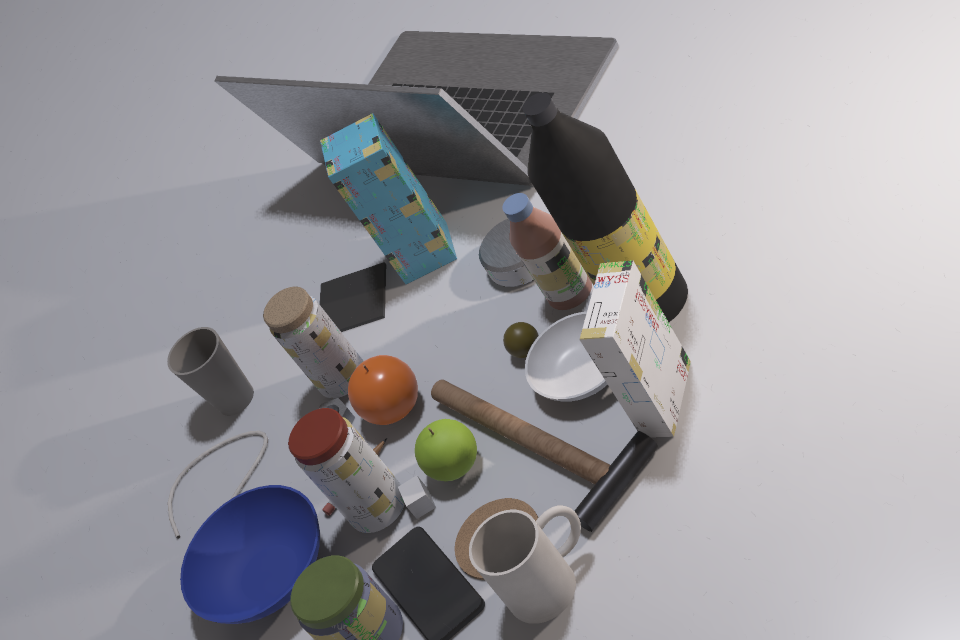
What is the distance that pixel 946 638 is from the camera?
150.8 centimetres

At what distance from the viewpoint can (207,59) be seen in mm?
2595

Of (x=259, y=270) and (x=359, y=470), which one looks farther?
(x=259, y=270)

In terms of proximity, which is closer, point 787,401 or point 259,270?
point 787,401

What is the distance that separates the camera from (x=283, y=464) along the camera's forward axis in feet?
6.535

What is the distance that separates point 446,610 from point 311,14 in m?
1.107

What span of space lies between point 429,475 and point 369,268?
1.234 ft

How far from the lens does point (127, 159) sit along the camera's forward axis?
2.520 meters

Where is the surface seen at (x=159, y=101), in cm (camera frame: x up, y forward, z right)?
(32.2, 258.0, -47.3)

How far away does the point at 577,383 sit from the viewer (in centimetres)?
187.0

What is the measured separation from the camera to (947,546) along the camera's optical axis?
1.562 meters

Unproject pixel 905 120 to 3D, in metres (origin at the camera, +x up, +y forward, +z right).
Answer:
(0.218, 1.909, 0.464)

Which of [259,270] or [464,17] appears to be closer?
[259,270]

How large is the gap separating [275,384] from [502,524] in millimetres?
484

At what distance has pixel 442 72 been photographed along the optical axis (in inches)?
90.72

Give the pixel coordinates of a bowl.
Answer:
(563, 363)

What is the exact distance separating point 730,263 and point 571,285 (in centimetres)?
17.5

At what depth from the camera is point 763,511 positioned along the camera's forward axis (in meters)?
1.670
